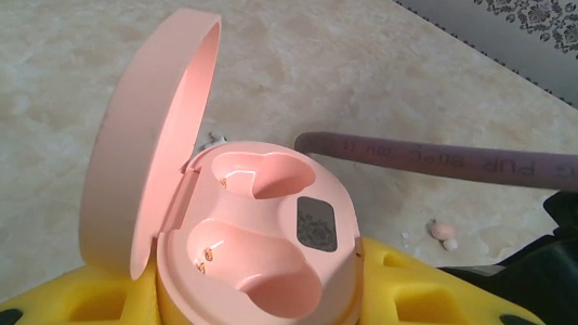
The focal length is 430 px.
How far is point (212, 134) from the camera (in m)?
0.422
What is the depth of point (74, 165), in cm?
36.6
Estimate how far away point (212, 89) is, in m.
0.474
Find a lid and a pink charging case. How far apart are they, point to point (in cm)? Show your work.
Lid: pixel (150, 124), depth ≈ 5.6 cm
Pink charging case: pixel (249, 226), depth ≈ 8.4 cm
Gap in the image plane ≈ 2.5 cm
Depth gap = 8.4 - 5.6 = 2.8 cm
Total distance = sqrt(gap in the image plane^2 + depth gap^2) = sqrt(2.5^2 + 2.8^2) = 3.8 cm
